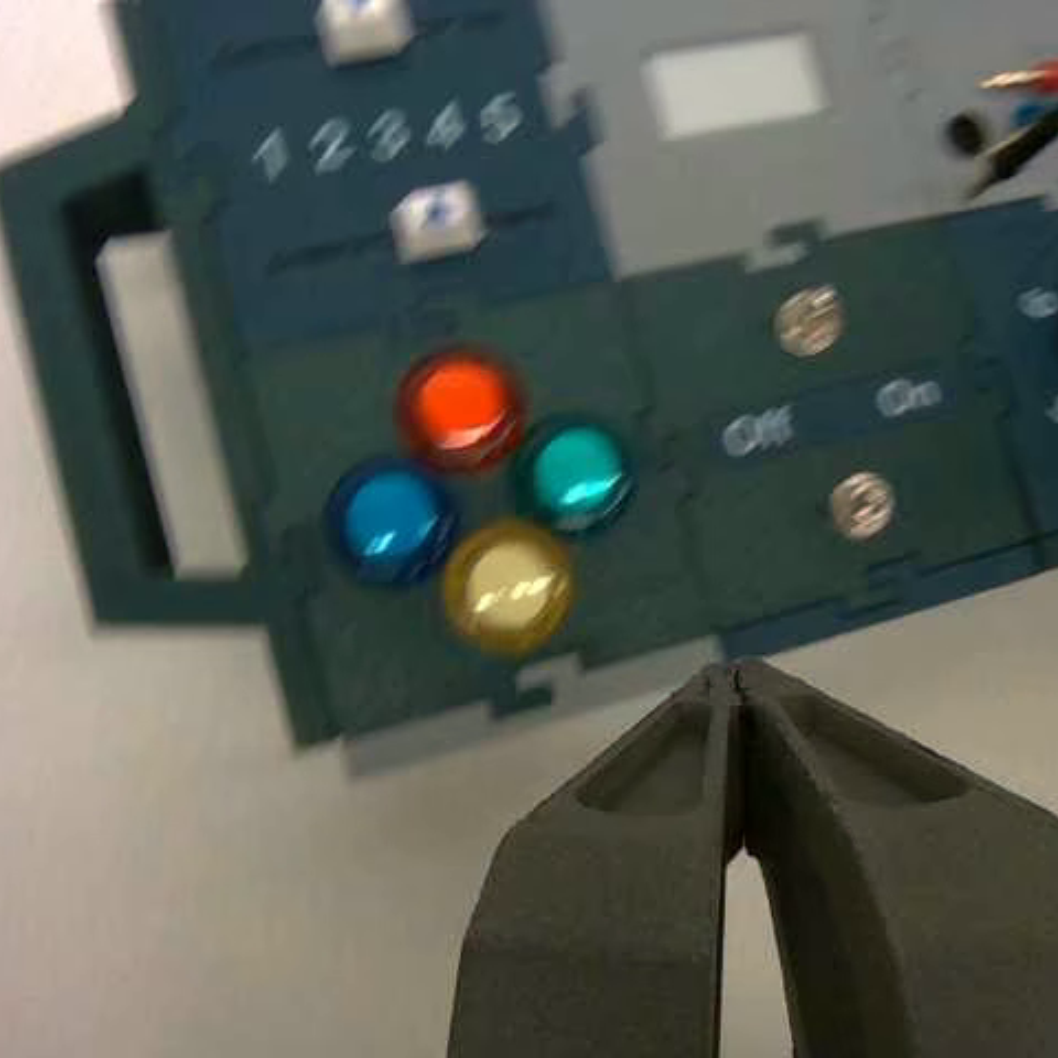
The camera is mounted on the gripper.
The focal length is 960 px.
Planning a pinch grasp: is the yellow button seen at (508, 567) narrower than the 50 mm finger gap? Answer yes or no. Yes
Is the width of the blue button seen at (391, 508) above 50 mm? Answer yes or no. No
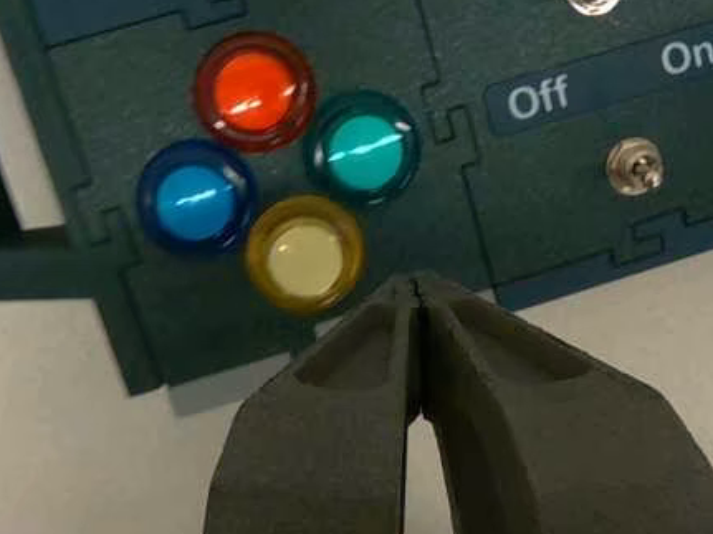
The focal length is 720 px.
Planning a pinch grasp: is the green button seen at (366, 141) narrower than the 10 mm finger gap? Answer yes or no. No
